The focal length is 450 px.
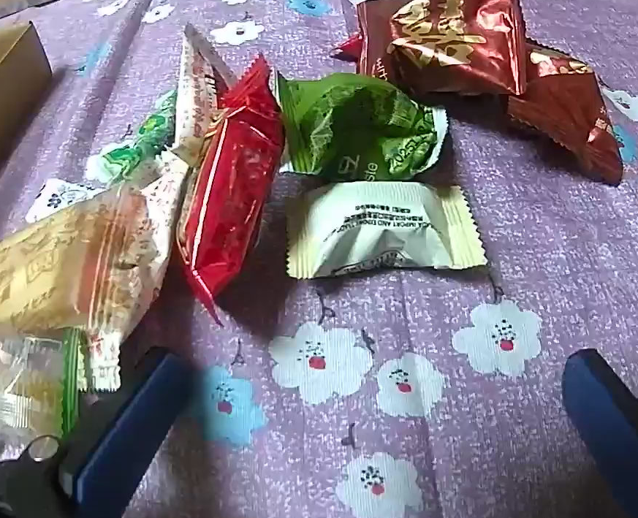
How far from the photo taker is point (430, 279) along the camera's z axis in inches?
4.97

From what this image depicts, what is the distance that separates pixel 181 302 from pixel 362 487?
7.3 cm

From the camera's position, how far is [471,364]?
0.11m

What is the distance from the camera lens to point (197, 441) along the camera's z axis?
0.355ft

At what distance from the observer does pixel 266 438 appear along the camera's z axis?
4.23 inches

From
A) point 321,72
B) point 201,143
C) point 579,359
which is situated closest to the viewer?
point 579,359

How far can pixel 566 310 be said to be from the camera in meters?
0.12

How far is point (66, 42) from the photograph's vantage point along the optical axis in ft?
0.73

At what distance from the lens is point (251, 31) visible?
201mm

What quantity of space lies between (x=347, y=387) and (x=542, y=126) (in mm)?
101

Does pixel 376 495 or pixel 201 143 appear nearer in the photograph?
pixel 376 495

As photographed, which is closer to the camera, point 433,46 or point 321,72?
point 433,46

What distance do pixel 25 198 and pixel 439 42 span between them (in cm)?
17.2

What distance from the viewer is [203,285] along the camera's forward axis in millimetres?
102

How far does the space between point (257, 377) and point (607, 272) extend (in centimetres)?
10.9

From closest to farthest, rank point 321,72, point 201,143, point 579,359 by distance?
point 579,359 → point 201,143 → point 321,72

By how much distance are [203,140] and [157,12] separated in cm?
16.6

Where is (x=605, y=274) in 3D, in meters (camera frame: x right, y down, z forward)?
(0.088, 0.006, 0.120)

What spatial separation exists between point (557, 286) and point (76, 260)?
136 millimetres

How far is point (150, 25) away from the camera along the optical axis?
216mm

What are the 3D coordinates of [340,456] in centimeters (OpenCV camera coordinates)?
(0.4, 4.9, 10.3)

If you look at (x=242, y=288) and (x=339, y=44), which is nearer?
(x=242, y=288)

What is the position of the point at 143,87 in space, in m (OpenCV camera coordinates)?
(-0.083, -0.077, 0.186)
